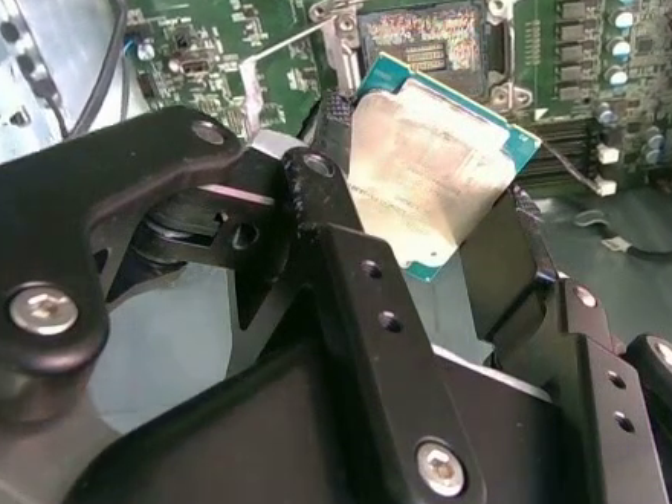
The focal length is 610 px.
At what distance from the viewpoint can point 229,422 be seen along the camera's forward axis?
0.215 feet

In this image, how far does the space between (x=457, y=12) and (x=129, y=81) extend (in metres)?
0.172

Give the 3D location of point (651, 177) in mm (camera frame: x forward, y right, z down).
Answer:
(318, 173, -40)

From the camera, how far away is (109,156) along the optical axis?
0.088 m

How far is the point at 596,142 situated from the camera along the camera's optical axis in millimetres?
296

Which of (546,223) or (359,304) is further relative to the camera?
(546,223)

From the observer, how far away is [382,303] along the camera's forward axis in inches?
3.24

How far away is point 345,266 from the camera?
8.5 centimetres

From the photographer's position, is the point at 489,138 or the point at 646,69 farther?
the point at 646,69

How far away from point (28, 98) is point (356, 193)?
0.155 m

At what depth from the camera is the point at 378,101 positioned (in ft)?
0.438

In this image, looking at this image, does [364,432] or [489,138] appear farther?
[489,138]

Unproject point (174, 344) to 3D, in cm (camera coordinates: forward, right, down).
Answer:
(29.7, -7.6, 4.3)

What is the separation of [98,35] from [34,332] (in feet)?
0.935

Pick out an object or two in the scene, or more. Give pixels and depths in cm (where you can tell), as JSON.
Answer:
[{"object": "cpu", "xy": [428, 173], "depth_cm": 14.3}, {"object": "thin wire locking lever", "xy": [254, 71]}]

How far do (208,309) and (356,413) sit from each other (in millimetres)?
254

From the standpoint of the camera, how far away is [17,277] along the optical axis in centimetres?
6.5

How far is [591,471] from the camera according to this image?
74 millimetres
